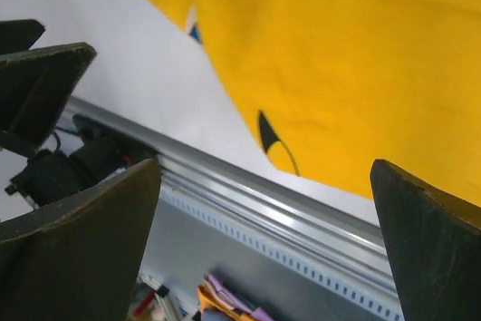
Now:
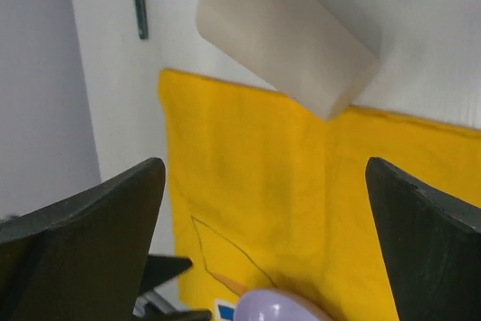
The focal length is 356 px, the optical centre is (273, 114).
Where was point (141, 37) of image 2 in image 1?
out of view
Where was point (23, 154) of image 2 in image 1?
out of view
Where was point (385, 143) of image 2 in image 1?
out of view
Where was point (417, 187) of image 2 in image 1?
on the gripper
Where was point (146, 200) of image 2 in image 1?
on the gripper
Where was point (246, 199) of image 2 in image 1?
out of view
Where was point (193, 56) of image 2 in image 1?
out of view
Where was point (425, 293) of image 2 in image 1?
on the gripper
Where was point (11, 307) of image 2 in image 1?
on the gripper
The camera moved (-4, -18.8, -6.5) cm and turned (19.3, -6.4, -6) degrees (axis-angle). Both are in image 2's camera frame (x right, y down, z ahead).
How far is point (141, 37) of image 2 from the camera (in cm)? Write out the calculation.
Same point in image 1: out of view, so can't triangulate
Estimated depth ≈ 47.9 cm
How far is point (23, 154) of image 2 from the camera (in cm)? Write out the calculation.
Same point in image 1: out of view, so can't triangulate
Estimated depth ≈ 66.0 cm
